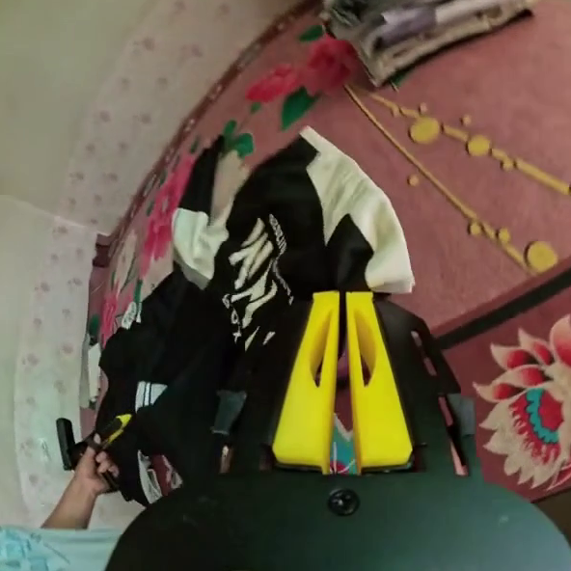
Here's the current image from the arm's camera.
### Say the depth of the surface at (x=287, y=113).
Roughly 66.7 cm from the viewpoint.

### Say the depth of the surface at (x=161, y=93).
Roughly 141.2 cm from the viewpoint.

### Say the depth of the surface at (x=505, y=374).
Roughly 20.9 cm from the viewpoint.

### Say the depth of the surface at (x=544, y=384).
Roughly 17.6 cm from the viewpoint.

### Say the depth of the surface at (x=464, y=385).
Roughly 23.9 cm from the viewpoint.

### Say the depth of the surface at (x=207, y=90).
Roughly 145.2 cm from the viewpoint.

